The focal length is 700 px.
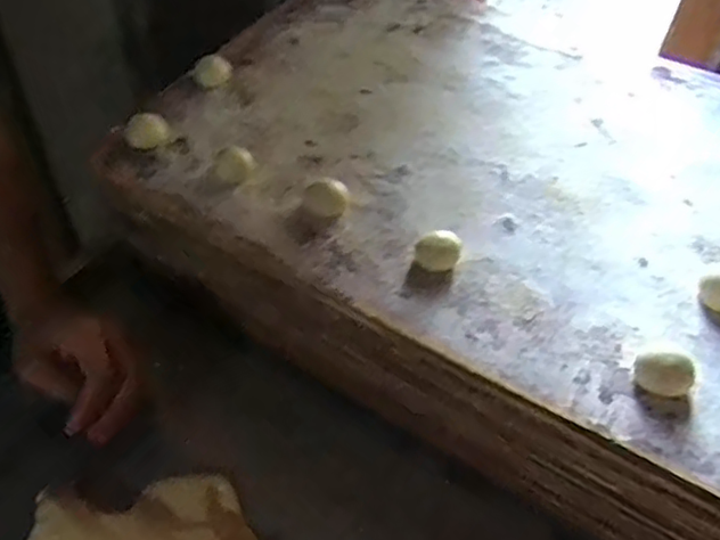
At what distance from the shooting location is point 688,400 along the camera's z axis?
0.452m

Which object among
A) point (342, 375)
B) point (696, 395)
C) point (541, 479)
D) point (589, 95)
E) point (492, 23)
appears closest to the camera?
point (696, 395)

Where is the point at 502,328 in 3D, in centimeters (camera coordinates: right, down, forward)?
(9.7, 4.0, 48.7)

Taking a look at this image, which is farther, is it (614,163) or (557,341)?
(614,163)

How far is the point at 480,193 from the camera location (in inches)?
22.86

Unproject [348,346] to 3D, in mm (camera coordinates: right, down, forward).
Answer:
(-9, 59, 538)

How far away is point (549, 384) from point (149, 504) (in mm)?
295

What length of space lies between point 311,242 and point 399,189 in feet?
0.299

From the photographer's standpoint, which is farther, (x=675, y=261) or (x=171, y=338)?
(x=171, y=338)

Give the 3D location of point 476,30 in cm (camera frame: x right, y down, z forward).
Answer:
(12.4, -25.6, 76.0)

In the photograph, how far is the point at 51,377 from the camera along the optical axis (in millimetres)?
493

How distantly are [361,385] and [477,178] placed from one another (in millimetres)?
196

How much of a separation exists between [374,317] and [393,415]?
112mm

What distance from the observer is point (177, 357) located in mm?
609

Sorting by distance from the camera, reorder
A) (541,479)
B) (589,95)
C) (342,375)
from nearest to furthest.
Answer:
(541,479) < (342,375) < (589,95)

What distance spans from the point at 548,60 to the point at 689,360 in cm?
37.1

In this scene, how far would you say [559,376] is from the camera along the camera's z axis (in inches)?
18.25

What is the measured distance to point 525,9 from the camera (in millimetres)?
925

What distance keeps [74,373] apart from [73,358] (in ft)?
0.041

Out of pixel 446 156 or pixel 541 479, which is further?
pixel 446 156

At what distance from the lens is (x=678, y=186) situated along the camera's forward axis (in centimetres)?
58.9

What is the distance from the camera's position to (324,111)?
65.7 centimetres

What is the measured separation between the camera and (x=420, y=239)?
52.4cm
